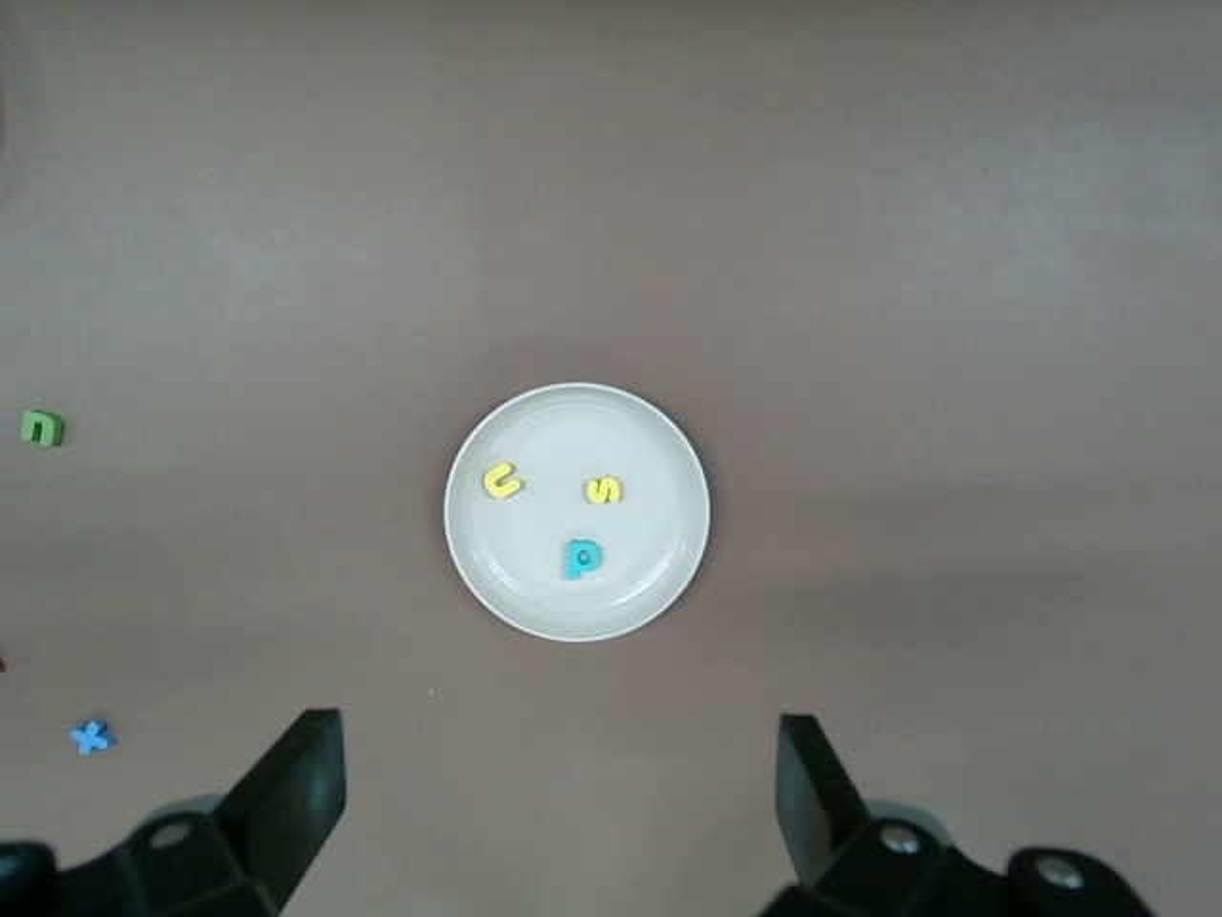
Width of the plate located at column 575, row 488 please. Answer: About 19.7 centimeters
